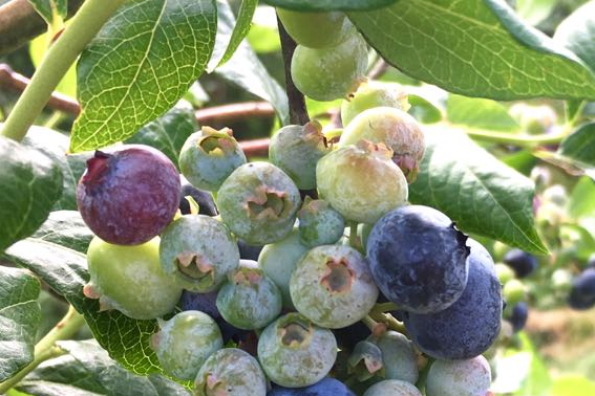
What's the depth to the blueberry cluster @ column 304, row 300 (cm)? I'd estimate 18.4 centimeters.
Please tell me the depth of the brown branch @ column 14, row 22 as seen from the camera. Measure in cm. It's roughly 24.2 centimeters from the lens.
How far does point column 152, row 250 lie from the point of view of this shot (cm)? That's 19.2 centimeters.
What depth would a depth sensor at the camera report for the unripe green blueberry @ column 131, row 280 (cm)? Approximately 19.1 centimeters.
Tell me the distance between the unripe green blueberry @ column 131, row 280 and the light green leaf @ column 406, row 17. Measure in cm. It comes to 5.1 centimeters.
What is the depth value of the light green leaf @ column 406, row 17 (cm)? Maybe 16.8 centimeters.
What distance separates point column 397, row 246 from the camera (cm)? 17.9 centimeters from the camera.
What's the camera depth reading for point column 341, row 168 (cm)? I'd say 18.4 centimeters.
